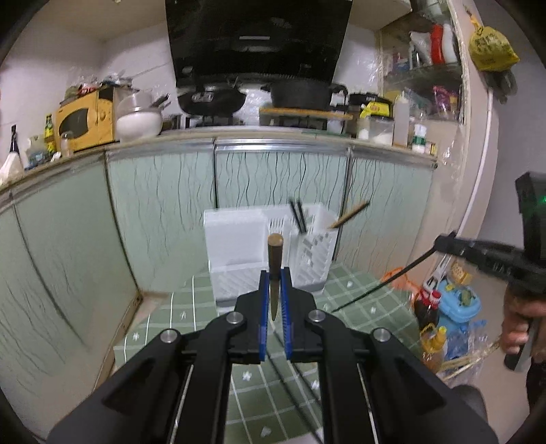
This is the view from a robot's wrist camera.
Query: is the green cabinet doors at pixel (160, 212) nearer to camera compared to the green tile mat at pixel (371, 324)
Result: No.
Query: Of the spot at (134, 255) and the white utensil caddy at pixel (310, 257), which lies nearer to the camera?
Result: white utensil caddy at pixel (310, 257)
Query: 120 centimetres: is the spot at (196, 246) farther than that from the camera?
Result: No.
